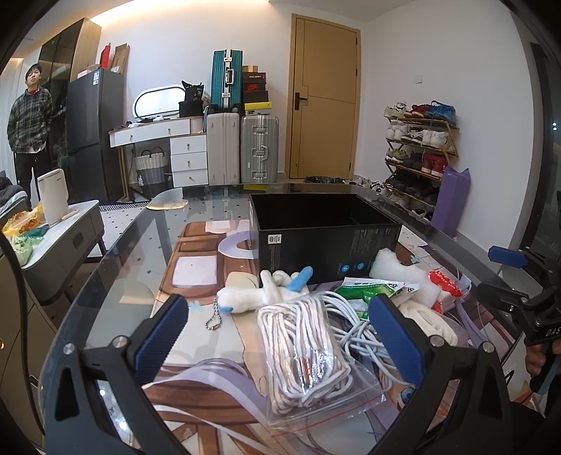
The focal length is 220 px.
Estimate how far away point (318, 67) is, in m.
1.977
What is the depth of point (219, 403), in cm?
11.6
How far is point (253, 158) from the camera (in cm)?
188.6
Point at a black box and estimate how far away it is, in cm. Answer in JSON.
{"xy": [336, 234], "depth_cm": 22.4}
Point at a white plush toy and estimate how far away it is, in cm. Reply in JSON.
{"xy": [279, 288], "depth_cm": 20.9}
